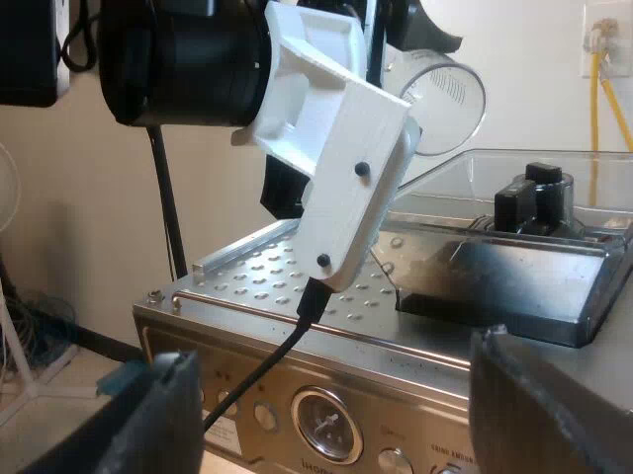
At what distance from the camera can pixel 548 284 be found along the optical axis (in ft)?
0.94

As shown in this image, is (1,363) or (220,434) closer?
(220,434)

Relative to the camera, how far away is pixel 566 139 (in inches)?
41.94

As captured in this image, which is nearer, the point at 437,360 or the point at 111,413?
the point at 111,413

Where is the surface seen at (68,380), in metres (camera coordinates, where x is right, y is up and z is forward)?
(-1.024, -0.530, 2.433)

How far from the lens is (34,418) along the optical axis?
2211 millimetres

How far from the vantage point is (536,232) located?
33.0cm

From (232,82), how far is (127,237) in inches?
76.87

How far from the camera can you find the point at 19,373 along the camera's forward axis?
245.4cm

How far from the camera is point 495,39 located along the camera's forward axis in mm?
1081

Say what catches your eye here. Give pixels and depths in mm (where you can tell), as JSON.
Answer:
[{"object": "gauge", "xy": [326, 425], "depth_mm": 316}, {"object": "hopper", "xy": [465, 188], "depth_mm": 412}, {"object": "glass", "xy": [447, 94]}, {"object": "espresso machine", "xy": [277, 286], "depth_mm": 385}]

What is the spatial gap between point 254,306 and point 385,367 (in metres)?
0.10

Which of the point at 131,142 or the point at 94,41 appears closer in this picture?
the point at 94,41

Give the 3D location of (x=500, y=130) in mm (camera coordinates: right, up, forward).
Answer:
(326, 219, 1129)

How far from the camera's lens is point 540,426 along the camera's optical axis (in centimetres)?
8.7

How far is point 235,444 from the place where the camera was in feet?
1.23

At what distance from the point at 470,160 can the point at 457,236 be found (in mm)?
134

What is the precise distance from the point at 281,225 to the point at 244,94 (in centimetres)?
22.1
